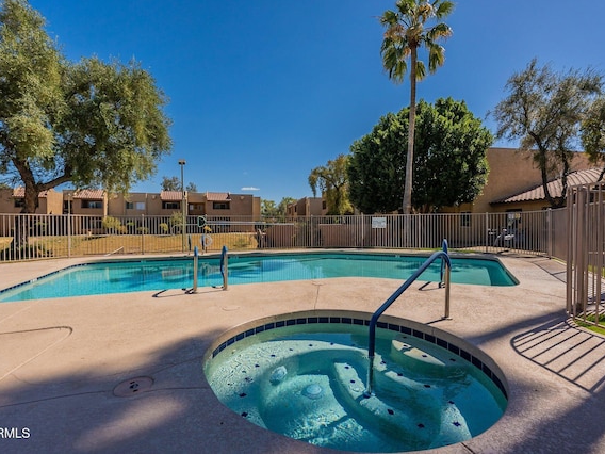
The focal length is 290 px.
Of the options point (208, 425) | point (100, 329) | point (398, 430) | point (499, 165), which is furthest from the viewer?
point (499, 165)

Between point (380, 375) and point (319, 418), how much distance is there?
971mm

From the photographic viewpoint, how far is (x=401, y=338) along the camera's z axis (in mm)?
3926

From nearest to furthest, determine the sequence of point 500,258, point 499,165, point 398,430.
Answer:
point 398,430 < point 500,258 < point 499,165

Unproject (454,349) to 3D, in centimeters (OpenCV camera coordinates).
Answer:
(175, 141, 344)

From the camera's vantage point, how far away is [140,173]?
1344cm

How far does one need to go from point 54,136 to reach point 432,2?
57.5ft

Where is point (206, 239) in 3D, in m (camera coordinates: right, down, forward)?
(-3.01, 0.38, 9.03)

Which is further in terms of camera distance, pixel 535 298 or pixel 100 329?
pixel 535 298

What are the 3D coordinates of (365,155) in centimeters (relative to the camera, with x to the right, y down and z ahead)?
(377, -430, 1768)

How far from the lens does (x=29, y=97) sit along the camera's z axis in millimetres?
9813

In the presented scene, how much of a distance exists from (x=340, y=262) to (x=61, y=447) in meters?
11.1

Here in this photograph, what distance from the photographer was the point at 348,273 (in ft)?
33.0

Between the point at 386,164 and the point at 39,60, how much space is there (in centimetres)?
1587

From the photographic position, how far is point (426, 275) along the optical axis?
9.68 m

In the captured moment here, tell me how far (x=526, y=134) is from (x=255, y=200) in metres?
28.9

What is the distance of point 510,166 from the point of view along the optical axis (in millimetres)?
19748

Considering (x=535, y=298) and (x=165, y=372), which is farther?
(x=535, y=298)

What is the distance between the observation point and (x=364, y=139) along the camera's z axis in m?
18.2

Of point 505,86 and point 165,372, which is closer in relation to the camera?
point 165,372

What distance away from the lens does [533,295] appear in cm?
531

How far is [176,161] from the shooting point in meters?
13.8

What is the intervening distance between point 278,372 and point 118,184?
13.4 m
